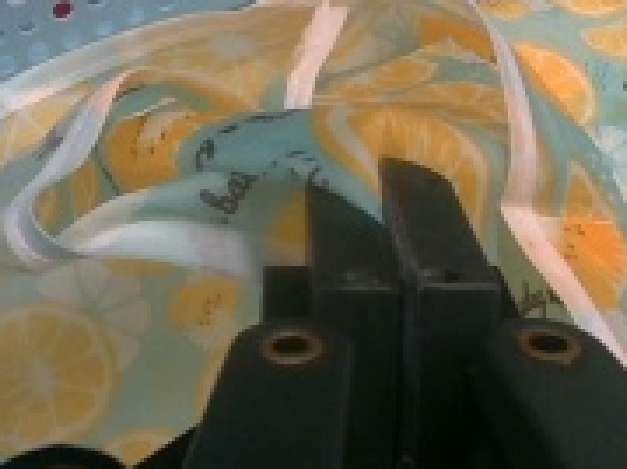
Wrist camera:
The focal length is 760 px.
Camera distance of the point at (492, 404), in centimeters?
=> 7.1
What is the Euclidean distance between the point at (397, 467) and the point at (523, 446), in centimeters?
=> 2.4
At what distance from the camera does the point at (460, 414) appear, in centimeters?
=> 8.3
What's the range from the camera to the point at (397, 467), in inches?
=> 3.4
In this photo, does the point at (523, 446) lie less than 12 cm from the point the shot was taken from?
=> Yes.
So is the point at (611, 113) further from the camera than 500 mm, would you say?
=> No.
